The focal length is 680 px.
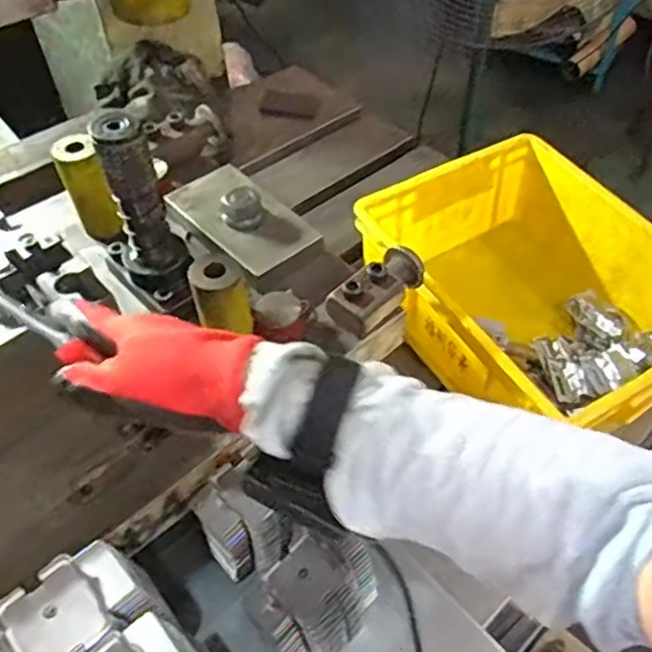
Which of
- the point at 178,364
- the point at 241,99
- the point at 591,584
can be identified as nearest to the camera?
the point at 591,584

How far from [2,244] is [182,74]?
49.4cm

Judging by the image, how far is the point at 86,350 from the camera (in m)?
0.43

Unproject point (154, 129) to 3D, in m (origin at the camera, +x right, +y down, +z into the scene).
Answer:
(-0.181, -0.212, 0.756)

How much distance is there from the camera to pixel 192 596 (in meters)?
0.61

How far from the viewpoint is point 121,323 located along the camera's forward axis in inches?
16.17

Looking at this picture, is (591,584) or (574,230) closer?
(591,584)

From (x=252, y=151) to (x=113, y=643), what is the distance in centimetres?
73.3

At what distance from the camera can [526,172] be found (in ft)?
2.73

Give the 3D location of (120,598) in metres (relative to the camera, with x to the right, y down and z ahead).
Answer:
(-0.119, 0.161, 0.429)

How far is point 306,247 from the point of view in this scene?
0.65 m

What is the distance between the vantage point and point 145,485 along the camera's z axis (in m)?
0.55

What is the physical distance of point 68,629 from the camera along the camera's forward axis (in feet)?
1.41

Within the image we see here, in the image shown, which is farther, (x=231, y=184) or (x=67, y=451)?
(x=231, y=184)

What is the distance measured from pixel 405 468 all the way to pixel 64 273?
324mm

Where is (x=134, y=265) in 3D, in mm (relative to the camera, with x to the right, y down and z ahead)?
(-166, -55, 630)

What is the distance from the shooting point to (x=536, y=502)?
0.33 m

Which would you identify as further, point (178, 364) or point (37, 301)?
point (37, 301)

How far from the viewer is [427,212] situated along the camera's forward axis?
0.78 meters

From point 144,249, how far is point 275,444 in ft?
1.00

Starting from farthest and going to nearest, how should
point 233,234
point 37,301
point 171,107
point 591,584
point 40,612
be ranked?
point 171,107 > point 233,234 > point 37,301 > point 40,612 > point 591,584

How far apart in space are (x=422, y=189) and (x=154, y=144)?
29.3 cm

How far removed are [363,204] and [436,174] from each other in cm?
10.4
